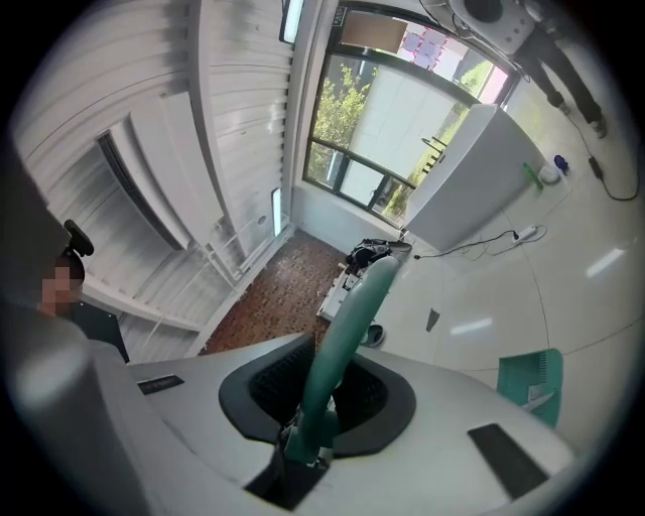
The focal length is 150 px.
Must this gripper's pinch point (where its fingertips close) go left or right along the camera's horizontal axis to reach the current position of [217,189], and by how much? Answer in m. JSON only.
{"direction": "left", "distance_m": 2.057}

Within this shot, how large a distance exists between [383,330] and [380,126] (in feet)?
15.764

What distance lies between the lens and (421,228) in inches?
85.79

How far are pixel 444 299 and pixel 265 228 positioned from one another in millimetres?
5570

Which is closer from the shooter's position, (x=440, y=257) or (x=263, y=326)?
(x=440, y=257)

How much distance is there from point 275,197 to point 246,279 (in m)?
3.048

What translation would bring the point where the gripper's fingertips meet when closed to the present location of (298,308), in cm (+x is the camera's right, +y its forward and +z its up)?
(-70.2, 492.5, -164.5)

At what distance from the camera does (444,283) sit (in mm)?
1896

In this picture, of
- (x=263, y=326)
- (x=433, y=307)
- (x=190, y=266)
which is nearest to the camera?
(x=433, y=307)

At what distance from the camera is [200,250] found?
3.180 m

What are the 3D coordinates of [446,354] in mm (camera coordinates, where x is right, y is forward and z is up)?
(1411, 1229, -1055)

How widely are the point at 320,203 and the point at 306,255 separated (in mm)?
2156

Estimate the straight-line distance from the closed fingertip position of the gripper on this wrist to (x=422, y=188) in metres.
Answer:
3.081

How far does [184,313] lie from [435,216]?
6217 mm

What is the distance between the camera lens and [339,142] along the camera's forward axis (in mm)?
3766

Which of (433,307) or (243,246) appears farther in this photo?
(243,246)

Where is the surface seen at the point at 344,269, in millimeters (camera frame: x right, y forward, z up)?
(970, 5956, -412)

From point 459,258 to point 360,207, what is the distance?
12.215ft

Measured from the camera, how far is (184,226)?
2.030m

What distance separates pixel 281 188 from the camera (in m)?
5.229

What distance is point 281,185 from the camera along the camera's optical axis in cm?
511.8

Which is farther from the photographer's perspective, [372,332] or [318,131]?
[318,131]

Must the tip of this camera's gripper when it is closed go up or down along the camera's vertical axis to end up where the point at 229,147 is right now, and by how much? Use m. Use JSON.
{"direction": "up", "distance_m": 2.327}

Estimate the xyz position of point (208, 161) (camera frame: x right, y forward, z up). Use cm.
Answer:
(-196.5, 205.8, 172.2)

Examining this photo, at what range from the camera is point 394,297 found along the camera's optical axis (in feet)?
10.907

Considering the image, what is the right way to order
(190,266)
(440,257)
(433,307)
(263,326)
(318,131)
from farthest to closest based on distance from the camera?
(263,326), (318,131), (190,266), (440,257), (433,307)

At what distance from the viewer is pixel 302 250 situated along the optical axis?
625.7 centimetres
